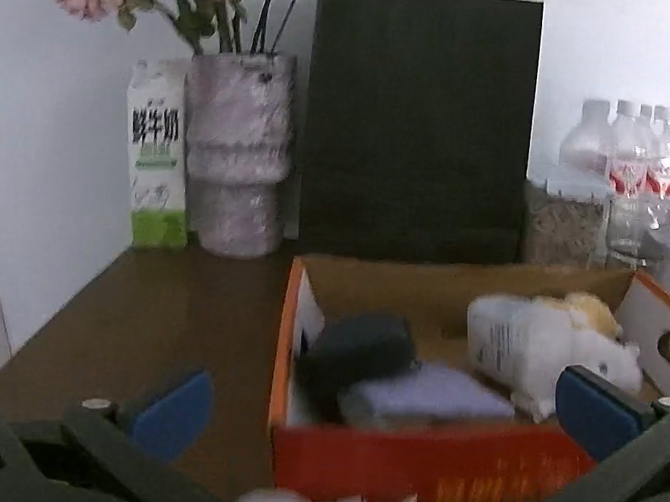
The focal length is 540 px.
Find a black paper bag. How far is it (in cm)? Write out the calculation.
Position in the image: (419, 107)
Opposite edges: (307, 114), (529, 137)
Apparent size = sqrt((529 - 307)^2 + (137 - 114)^2) = 223 px
Physical size: about 24.8 cm
Depth = focal length * physical size / apparent size = 540 * 24.8 / 223 = 60.1 cm
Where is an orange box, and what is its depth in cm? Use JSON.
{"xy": [463, 463], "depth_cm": 26.5}
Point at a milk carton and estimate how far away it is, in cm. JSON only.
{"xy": [158, 85], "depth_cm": 58.8}
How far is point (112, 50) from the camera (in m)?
0.662
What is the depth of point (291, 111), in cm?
61.9
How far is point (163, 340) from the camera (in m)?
0.448
